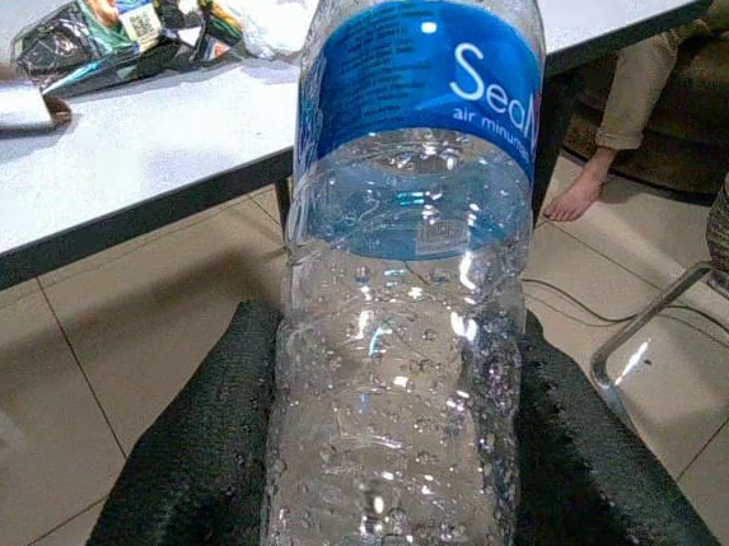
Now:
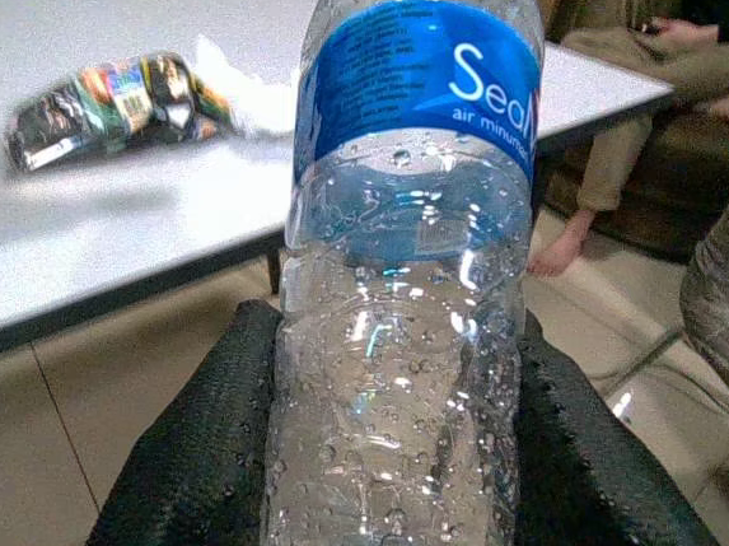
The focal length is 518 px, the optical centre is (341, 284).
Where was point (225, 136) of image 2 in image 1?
[238, 55]
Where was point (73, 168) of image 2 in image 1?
[82, 92]
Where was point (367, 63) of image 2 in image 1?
moved
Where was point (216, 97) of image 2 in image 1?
[228, 14]
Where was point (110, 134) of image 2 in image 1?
[118, 54]
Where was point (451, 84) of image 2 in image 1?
moved
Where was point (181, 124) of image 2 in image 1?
[192, 42]
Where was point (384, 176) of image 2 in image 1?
moved
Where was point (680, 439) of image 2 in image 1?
[702, 379]
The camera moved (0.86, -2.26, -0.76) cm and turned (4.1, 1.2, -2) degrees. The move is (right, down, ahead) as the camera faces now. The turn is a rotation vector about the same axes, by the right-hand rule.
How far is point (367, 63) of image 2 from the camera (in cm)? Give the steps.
Same point in image 1: it moved, so can't triangulate
Estimated depth: about 8.7 cm
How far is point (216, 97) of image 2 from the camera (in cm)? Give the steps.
Same point in image 1: (228, 14)
Lens distortion: small
Corrected for the turn = (228, 14) rotated by (-4.1, -1.2, 2) degrees = (229, 55)
Parallax in y = 55 - 97 = -42 px
Pixels from centre = 55 - 284 = -229 px
Depth = (focal length * move down - pixels from centre * move ahead) / parallax = (518 * (-2.26) - (-229) * (-0.76)) / (-42) = (-1170.68 - 174.04) / (-42) = -1344.72 / (-42) = 32.0 cm
